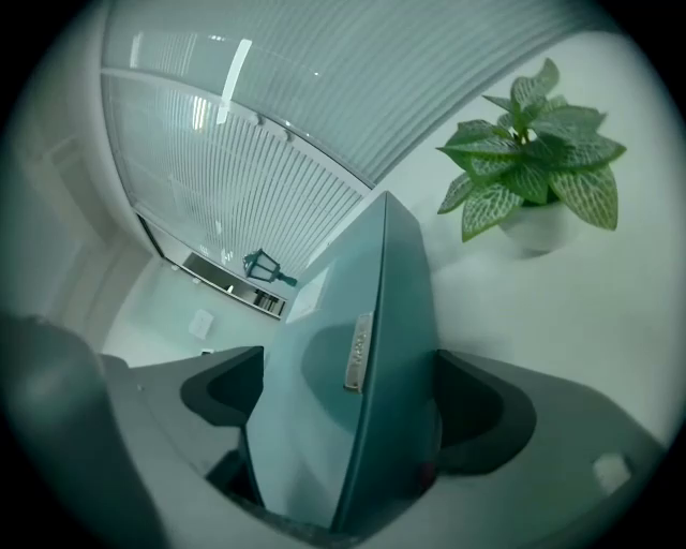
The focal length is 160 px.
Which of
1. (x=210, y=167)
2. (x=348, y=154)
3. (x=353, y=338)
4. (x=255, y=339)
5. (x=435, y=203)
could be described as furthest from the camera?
(x=255, y=339)

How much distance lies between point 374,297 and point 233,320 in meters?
2.024

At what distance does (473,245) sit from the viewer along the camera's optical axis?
104 millimetres

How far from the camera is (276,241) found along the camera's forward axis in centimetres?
70.0

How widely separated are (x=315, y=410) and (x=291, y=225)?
633 millimetres

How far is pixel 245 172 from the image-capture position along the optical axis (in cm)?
44.7

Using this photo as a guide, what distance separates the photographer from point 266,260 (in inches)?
13.39

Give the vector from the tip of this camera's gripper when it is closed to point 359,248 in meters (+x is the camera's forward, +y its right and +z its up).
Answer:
(0.005, 0.017, 0.069)

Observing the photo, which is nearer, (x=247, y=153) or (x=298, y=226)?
(x=247, y=153)

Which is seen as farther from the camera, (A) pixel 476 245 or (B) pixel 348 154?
(B) pixel 348 154

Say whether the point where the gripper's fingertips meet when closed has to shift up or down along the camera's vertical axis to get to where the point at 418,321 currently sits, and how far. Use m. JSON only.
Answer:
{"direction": "up", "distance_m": 0.024}

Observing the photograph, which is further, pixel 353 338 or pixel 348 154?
pixel 348 154

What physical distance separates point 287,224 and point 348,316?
0.612m

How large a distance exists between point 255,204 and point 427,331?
0.677 meters

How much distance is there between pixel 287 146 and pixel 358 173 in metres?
0.212

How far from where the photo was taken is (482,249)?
3.75 inches

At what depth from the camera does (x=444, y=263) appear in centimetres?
12.1

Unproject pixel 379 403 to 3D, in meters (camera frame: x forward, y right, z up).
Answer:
(0.049, 0.013, -0.049)

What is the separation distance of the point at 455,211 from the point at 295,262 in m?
0.749

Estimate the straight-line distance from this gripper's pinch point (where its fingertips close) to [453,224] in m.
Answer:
0.145

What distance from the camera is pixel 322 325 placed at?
3.92 inches

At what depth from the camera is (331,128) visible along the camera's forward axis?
0.318 m

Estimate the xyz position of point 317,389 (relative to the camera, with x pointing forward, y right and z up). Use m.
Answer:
(0.068, -0.013, -0.058)

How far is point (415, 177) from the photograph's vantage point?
240 mm

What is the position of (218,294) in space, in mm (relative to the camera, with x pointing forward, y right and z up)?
(1580, -1463, -263)

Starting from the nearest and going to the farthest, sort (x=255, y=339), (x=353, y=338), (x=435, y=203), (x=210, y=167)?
(x=353, y=338) → (x=435, y=203) → (x=210, y=167) → (x=255, y=339)

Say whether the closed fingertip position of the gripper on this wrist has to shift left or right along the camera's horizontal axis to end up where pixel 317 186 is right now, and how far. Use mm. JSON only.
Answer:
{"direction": "left", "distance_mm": 76}
